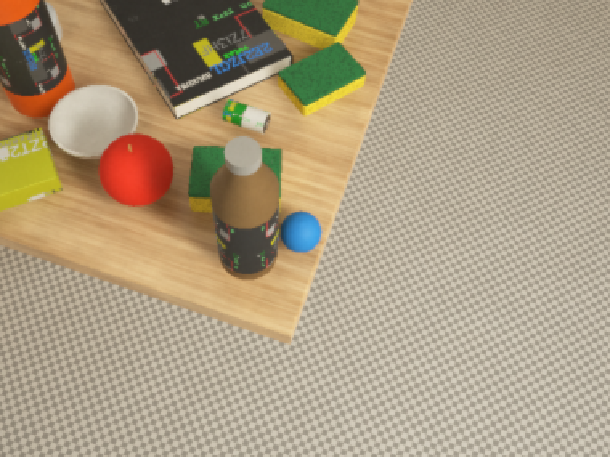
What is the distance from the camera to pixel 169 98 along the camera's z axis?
0.79 metres

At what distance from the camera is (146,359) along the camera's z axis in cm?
156.4

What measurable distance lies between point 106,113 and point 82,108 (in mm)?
27

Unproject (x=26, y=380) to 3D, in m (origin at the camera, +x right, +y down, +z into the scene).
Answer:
(-0.601, 0.328, 1.530)

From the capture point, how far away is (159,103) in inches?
32.14

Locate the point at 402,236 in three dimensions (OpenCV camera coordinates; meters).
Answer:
(0.238, 0.018, 1.734)

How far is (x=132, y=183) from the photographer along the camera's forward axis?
2.289 ft

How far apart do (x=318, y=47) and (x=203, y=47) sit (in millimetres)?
143

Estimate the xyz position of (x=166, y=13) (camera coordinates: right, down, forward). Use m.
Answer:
(-0.171, -0.265, 0.850)

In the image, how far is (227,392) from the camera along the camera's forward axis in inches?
60.63

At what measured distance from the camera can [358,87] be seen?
0.83 m

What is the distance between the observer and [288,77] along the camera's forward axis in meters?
0.81

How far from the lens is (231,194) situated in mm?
588

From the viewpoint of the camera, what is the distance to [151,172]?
2.303ft

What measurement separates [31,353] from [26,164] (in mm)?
941
